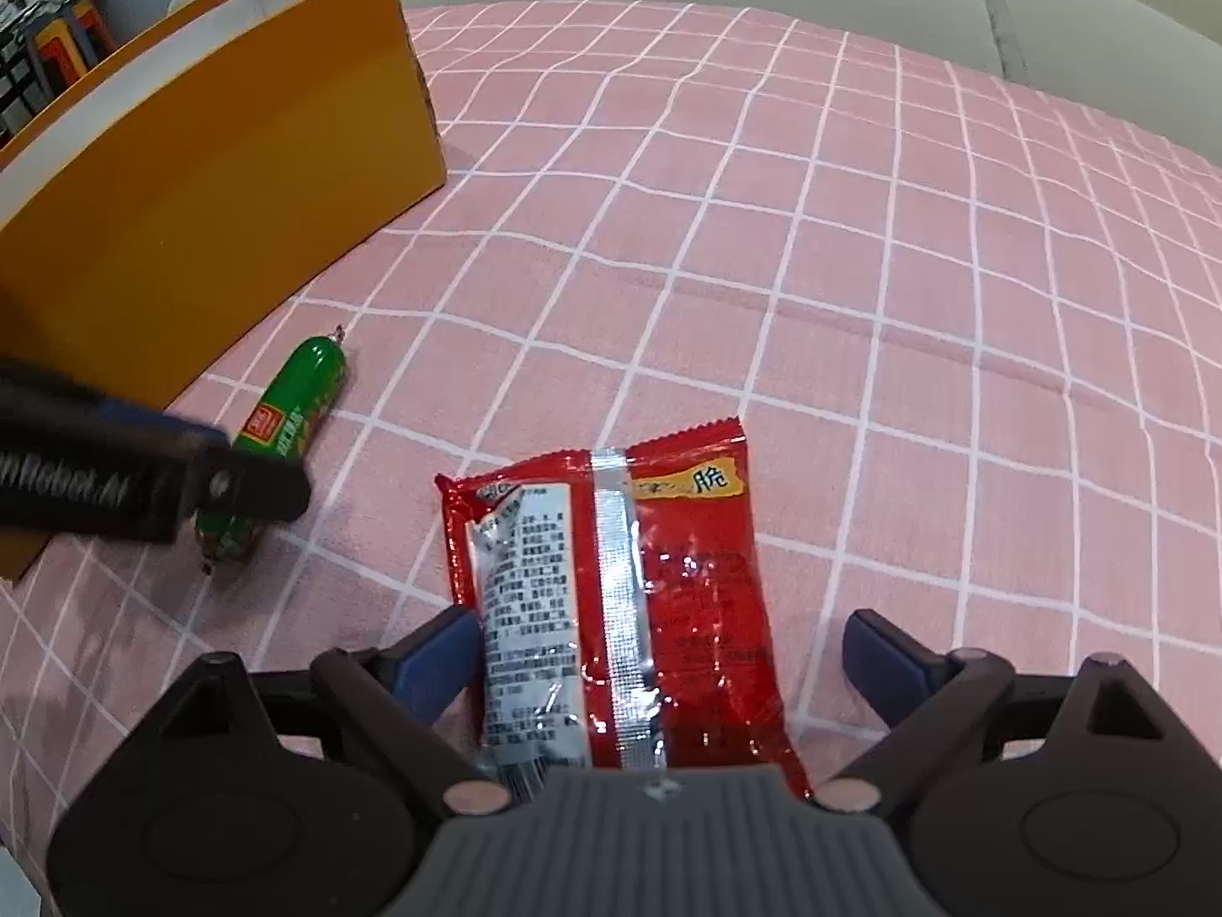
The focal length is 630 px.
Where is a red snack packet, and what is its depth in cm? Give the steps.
Position in the image: (605, 569)
Endpoints: (484, 657), (764, 607)
Apparent size = sqrt((764 - 484)**2 + (657 - 607)**2) = 284 px
True size ~ 6.0 cm
Depth = focal length * true size / apparent size = 630 * 6.0 / 284 = 13.3 cm
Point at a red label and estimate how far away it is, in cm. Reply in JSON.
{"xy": [263, 421], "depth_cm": 17.0}
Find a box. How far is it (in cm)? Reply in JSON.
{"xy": [263, 129], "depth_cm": 16.2}
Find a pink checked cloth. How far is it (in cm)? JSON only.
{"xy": [1031, 368], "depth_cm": 19.4}
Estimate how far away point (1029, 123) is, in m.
0.286
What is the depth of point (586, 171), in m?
0.250
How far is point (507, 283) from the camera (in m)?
0.218
